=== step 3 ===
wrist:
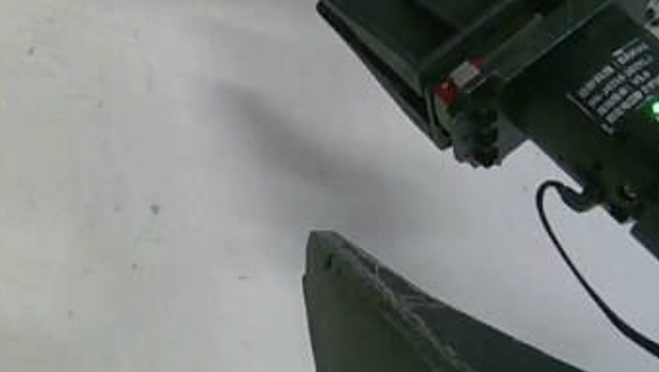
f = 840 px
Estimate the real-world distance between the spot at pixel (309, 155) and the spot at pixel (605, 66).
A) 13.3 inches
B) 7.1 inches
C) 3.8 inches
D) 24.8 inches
B
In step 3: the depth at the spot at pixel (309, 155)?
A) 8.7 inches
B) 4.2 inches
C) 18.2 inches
C
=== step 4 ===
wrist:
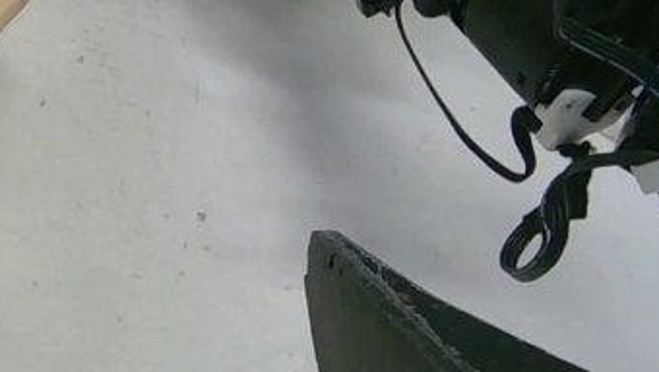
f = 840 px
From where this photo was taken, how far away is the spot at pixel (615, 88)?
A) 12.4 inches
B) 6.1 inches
A
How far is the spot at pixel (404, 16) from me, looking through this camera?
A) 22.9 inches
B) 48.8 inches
A
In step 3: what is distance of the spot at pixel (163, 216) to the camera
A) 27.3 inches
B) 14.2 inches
B
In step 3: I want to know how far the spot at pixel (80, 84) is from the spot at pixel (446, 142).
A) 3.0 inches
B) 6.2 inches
B
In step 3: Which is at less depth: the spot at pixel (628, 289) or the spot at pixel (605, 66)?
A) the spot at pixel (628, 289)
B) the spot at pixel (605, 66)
B
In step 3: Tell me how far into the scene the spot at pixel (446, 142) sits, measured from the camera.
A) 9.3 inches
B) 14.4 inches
B
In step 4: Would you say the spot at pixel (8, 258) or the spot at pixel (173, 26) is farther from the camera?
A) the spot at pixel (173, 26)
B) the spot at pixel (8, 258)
A
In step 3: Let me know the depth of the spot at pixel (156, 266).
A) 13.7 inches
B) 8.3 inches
A
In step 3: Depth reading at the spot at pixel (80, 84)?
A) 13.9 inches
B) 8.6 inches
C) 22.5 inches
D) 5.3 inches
A
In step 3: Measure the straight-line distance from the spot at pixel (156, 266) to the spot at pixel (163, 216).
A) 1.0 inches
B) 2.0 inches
A
